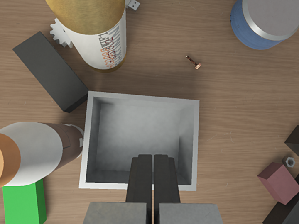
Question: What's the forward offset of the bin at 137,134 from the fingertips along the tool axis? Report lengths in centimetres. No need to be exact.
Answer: 12 centimetres

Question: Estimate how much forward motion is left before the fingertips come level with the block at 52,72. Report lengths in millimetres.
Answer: 126 millimetres

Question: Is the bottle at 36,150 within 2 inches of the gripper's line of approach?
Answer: no

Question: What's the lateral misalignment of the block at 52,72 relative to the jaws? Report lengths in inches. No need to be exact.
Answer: left: 4 inches

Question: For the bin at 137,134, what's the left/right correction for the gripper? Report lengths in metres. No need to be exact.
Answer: left: 0.02 metres

